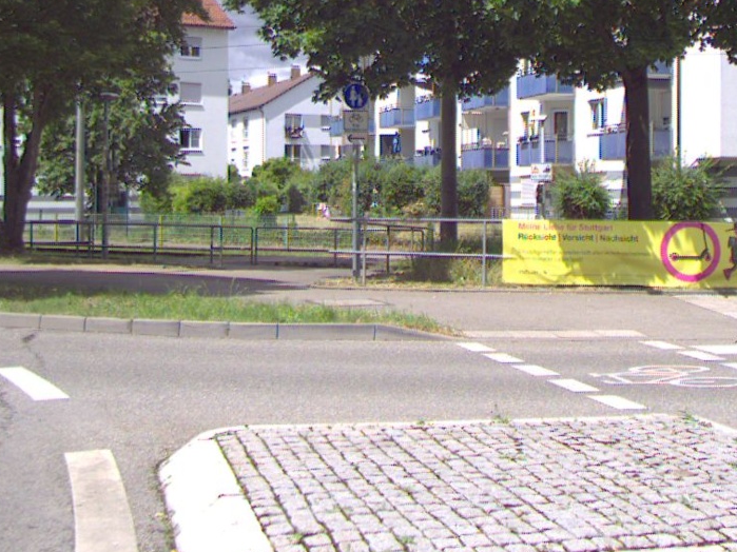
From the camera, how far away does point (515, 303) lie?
12.9 m

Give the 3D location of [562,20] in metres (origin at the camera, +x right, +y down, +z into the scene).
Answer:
(2.59, -3.28, 13.66)

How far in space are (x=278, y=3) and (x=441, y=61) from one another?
17.3 feet

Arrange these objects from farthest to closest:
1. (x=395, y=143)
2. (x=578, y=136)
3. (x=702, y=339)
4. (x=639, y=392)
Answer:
(x=395, y=143), (x=578, y=136), (x=702, y=339), (x=639, y=392)

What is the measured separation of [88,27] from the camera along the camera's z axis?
1321 centimetres

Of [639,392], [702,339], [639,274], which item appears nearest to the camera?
[639,392]

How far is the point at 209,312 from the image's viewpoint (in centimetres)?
1105

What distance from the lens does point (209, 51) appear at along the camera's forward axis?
2501 inches

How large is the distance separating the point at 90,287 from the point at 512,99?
34.7 metres

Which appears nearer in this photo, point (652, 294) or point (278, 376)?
point (278, 376)

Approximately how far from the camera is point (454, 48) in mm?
21867

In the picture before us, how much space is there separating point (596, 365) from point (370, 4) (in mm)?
9398

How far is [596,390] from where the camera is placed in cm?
817

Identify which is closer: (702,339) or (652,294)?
(702,339)

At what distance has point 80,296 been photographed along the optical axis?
12.7 meters

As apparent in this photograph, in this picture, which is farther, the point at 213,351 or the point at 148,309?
the point at 148,309

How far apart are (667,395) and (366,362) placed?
251 centimetres

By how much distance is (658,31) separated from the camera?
45.7ft

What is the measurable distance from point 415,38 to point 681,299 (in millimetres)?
6120

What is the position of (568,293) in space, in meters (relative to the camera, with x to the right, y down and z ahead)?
(2.65, 0.21, 13.83)

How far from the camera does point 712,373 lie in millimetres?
8997

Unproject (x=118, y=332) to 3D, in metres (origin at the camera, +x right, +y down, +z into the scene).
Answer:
(-2.57, 0.55, 10.74)

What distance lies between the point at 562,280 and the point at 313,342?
5.79 meters
